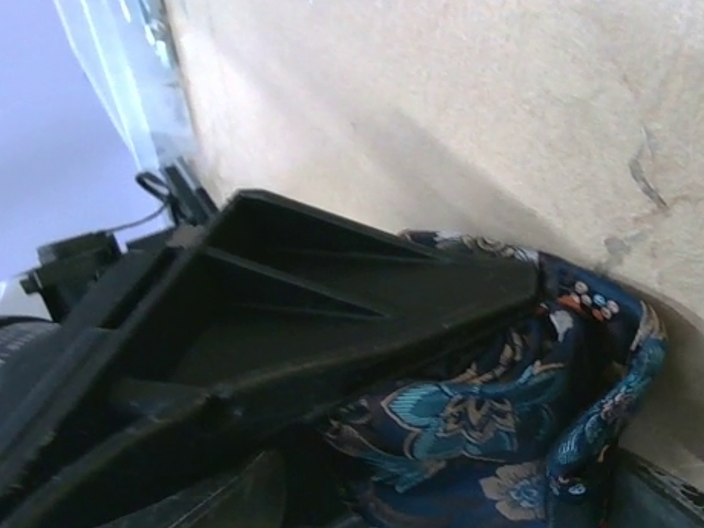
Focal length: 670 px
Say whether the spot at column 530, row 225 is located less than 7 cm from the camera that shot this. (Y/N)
N
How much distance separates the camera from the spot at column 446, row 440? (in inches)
roughly 5.6 in
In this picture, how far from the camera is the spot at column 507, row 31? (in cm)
roughly 14.7 cm
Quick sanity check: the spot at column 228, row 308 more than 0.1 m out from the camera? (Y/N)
Y
